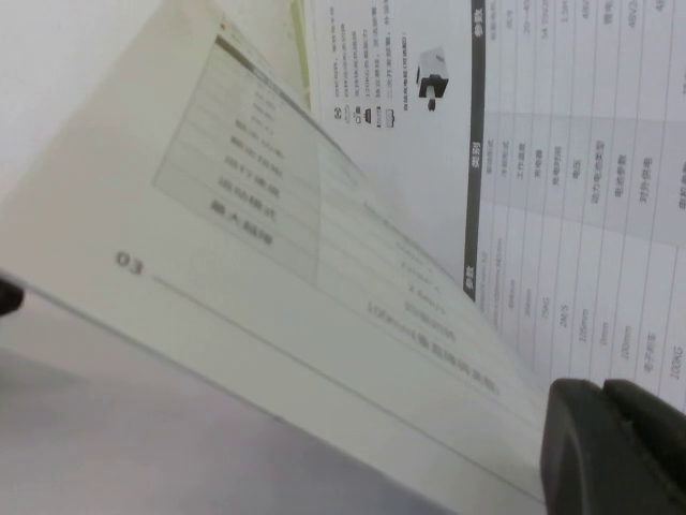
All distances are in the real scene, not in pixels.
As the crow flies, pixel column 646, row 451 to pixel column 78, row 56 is twelve inches.
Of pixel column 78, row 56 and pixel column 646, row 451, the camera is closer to pixel column 646, row 451.
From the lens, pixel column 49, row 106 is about twelve inches away.
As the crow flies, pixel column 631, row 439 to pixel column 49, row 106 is twelve inches.
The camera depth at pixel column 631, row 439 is three inches.
